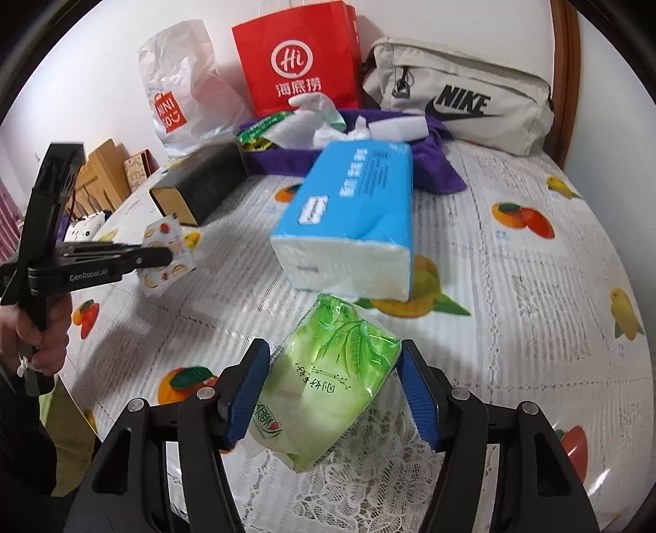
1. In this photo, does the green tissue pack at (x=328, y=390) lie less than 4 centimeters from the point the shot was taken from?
no
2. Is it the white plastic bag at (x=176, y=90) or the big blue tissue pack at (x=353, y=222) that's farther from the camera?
That would be the white plastic bag.
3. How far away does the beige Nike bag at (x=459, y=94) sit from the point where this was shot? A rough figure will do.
The beige Nike bag at (x=459, y=94) sits about 29 centimeters away.
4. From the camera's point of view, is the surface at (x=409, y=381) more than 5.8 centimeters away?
yes
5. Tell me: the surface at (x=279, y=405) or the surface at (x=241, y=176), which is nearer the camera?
The surface at (x=279, y=405) is closer.
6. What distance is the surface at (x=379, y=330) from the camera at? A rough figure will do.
It's 11 centimeters away.
